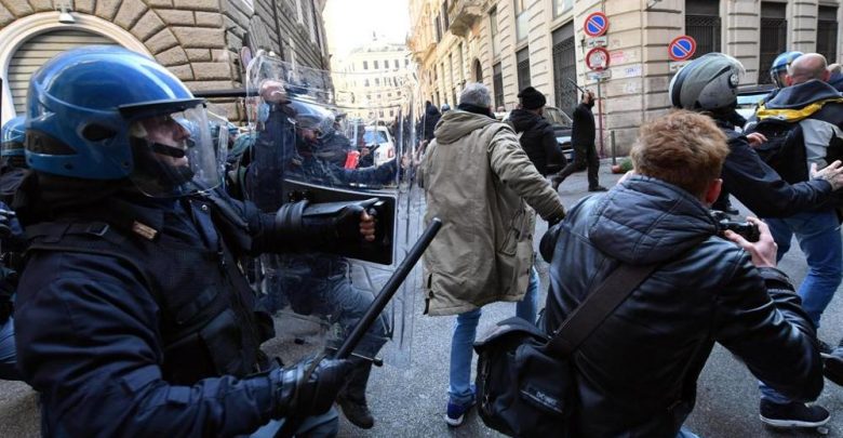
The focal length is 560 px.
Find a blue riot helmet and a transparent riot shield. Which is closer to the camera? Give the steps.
Blue riot helmet: pixel (119, 122), depth: about 111.2 cm
Transparent riot shield: pixel (331, 174), depth: about 165.8 cm
Comparison: 111.2 < 165.8
Answer: blue riot helmet
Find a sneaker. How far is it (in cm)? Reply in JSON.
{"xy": [792, 414], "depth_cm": 195.8}
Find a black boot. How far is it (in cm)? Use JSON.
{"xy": [357, 398], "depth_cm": 217.2}
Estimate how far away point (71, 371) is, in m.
0.926
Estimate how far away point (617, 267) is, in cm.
121.7
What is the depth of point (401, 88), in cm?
170.5
